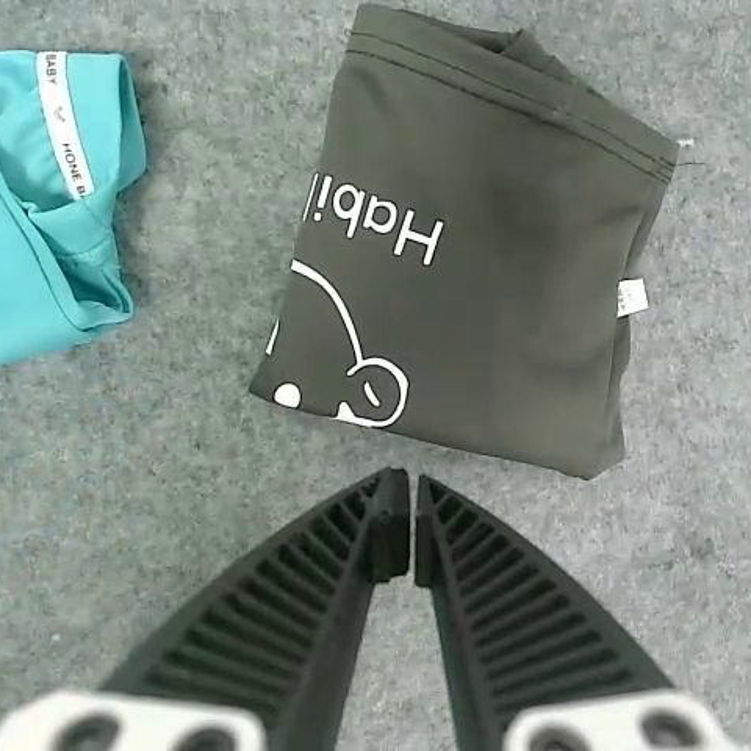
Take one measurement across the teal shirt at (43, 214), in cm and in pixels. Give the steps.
Actual span ≈ 10.8 cm
Endpoints: (43, 53), (43, 351)
Span in pixels = 351 - 53 = 298 px
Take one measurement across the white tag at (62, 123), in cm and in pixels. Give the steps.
Actual span ≈ 5.3 cm
Endpoints: (48, 52), (78, 197)
Span in pixels = sqrt((78 - 48)^2 + (197 - 52)^2) = 148 px
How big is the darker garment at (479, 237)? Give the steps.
Actual span ≈ 17.4 cm
Endpoints: (431, 440), (528, 33)
Span in pixels = sqrt((528 - 431)^2 + (440 - 33)^2) = 418 px
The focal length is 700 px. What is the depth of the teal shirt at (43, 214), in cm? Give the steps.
Distance from the camera = focal length * actual span / span in pixels = 700 * 10.8 / 298 = 25.4 cm
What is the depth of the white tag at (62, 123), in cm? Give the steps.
Distance from the camera = focal length * actual span / span in pixels = 700 * 5.3 / 148 = 25.1 cm
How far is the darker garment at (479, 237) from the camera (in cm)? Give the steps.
Distance from the camera = focal length * actual span / span in pixels = 700 * 17.4 / 418 = 29.1 cm
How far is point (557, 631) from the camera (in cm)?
9.3
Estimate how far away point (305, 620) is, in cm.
9.5
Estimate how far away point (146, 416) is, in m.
0.278
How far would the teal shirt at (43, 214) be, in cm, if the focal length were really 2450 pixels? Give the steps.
Distance from the camera = focal length * actual span / span in pixels = 2450 * 10.8 / 298 = 88.8 cm
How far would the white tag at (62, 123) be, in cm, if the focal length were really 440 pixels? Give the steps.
Distance from the camera = focal length * actual span / span in pixels = 440 * 5.3 / 148 = 15.8 cm
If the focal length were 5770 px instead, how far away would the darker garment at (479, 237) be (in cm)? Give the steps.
Distance from the camera = focal length * actual span / span in pixels = 5770 * 17.4 / 418 = 240.2 cm
